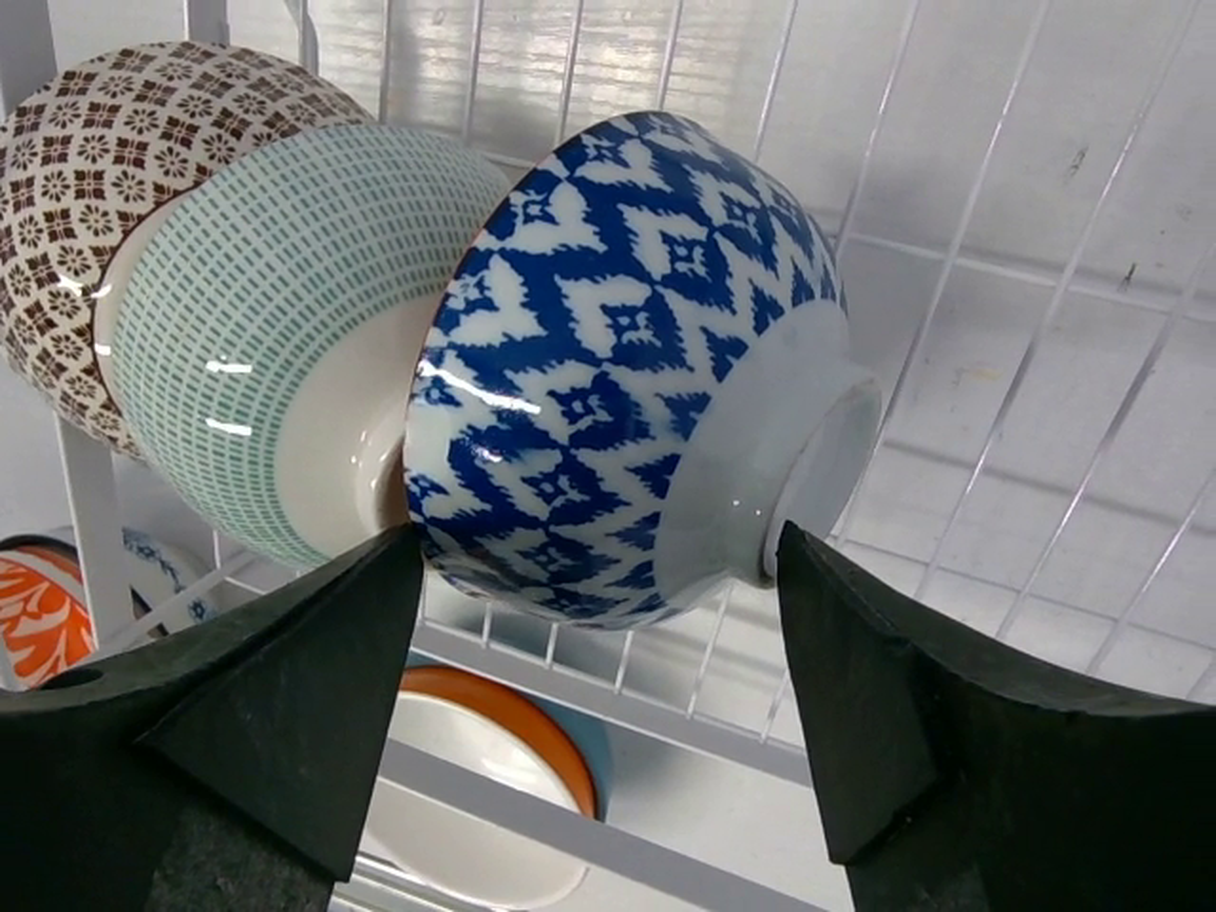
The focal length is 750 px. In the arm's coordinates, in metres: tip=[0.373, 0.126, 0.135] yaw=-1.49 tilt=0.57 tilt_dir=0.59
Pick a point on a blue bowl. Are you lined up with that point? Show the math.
Blue bowl: pixel (627, 361)
Spot straight below the gripper: (595, 545)
Gap right in the picture ~ 0.013 m
Gap up in the picture ~ 0.044 m
Picture right, in the arm's axes = (cos(yaw), sin(yaw)) = (cos(-1.49), sin(-1.49)) = (0.081, -0.997)
Picture up, in the arm's axes = (-sin(yaw), cos(yaw)) = (0.997, 0.081)
Move = gap right * picture right + gap up * picture up = 0.013 * (0.081, -0.997) + 0.044 * (0.997, 0.081) = (0.045, -0.009) m
Target = tip + move = (0.373, 0.126) + (0.045, -0.009) = (0.418, 0.117) m
Distance to move = sqrt(0.045**2 + (-0.009)**2) = 0.046 m
Lined up (within 0.02 m)? 0.046 >= 0.02, so no
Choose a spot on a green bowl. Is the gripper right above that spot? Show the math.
Green bowl: pixel (285, 361)
Spot straight below the gripper: (595, 545)
Gap right in the picture ~ -0.054 m
Gap up in the picture ~ 0.038 m
Picture right, in the arm's axes = (cos(yaw), sin(yaw)) = (cos(-1.49), sin(-1.49)) = (0.081, -0.997)
Picture up, in the arm's axes = (-sin(yaw), cos(yaw)) = (0.997, 0.081)
Move = gap right * picture right + gap up * picture up = -0.054 * (0.081, -0.997) + 0.038 * (0.997, 0.081) = (0.034, 0.057) m
Target = tip + move = (0.373, 0.126) + (0.034, 0.057) = (0.407, 0.183) m
Distance to move = sqrt(0.034**2 + 0.057**2) = 0.066 m
Lined up (within 0.02 m)? 0.066 >= 0.02, so no
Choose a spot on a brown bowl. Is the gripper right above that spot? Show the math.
Brown bowl: pixel (114, 190)
Spot straight below the gripper: (595, 545)
Gap right in the picture ~ -0.102 m
Gap up in the picture ~ 0.066 m
Picture right, in the arm's axes = (cos(yaw), sin(yaw)) = (cos(-1.49), sin(-1.49)) = (0.081, -0.997)
Picture up, in the arm's axes = (-sin(yaw), cos(yaw)) = (0.997, 0.081)
Move = gap right * picture right + gap up * picture up = -0.102 * (0.081, -0.997) + 0.066 * (0.997, 0.081) = (0.058, 0.107) m
Target = tip + move = (0.373, 0.126) + (0.058, 0.107) = (0.431, 0.233) m
Distance to move = sqrt(0.058**2 + 0.107**2) = 0.122 m
Lined up (within 0.02 m)? 0.122 >= 0.02, so no
